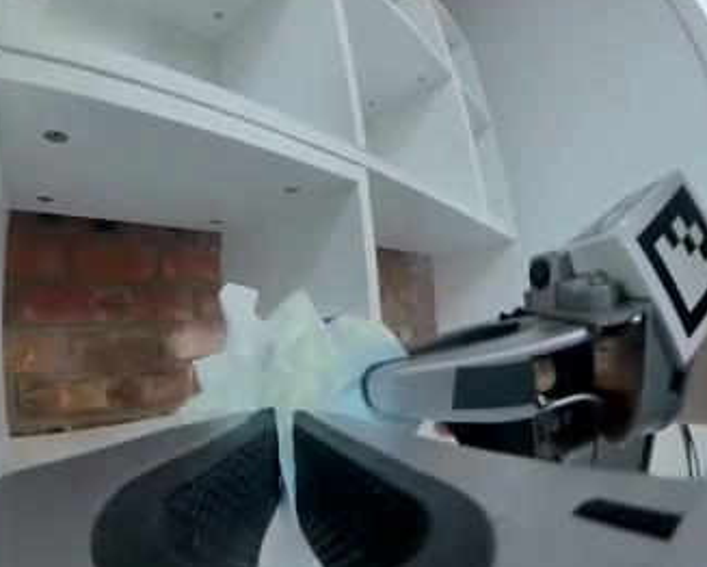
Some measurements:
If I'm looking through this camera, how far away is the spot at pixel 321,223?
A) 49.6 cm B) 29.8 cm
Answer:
B
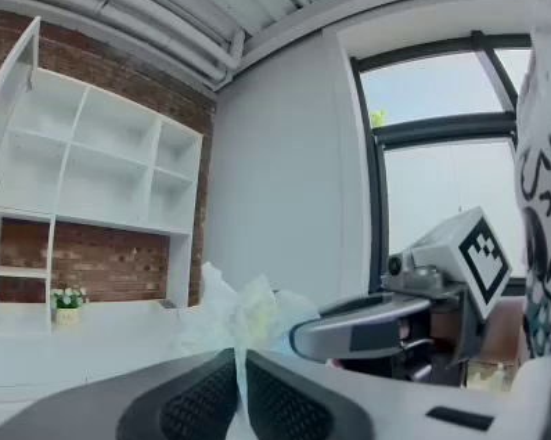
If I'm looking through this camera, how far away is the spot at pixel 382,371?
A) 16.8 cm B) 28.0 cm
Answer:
A
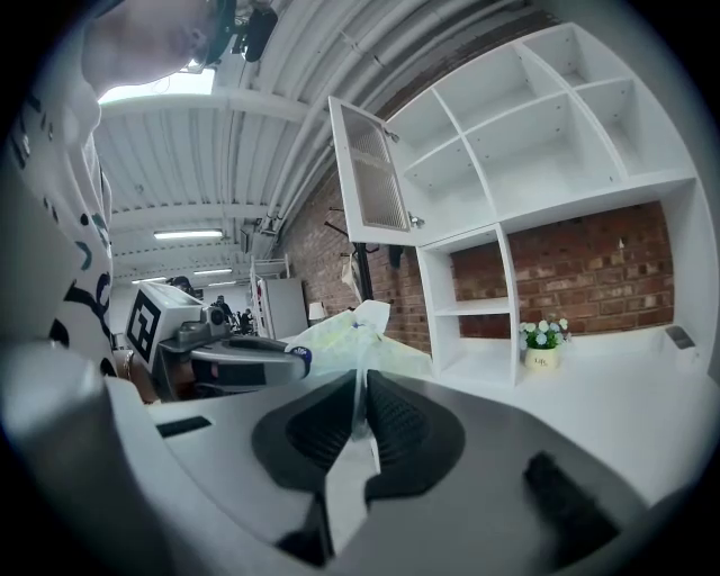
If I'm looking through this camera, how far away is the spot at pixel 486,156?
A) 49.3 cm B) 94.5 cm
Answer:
A
